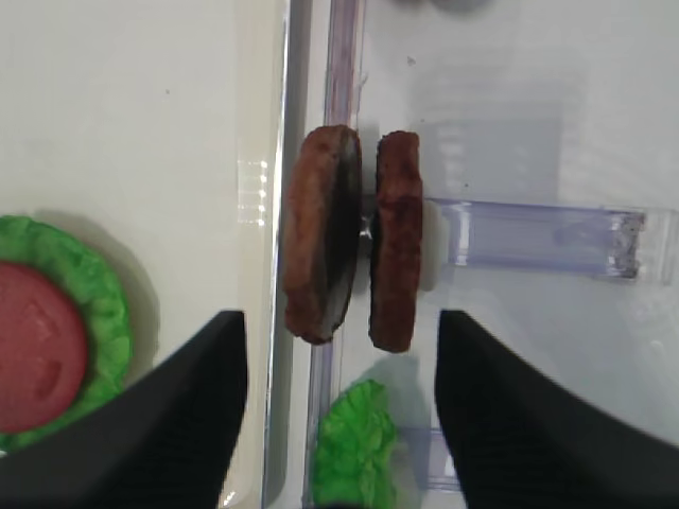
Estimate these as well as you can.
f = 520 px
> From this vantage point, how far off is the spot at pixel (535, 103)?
Looks like 260 millimeters.
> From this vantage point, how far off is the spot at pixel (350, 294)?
Looks like 259 millimeters.
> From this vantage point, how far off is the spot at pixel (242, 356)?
Looks like 116 millimeters.
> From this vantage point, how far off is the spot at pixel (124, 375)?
Looks like 257 millimeters.
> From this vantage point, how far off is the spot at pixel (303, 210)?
Looks like 181 millimeters.
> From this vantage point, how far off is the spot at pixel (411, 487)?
Looks like 291 millimeters.
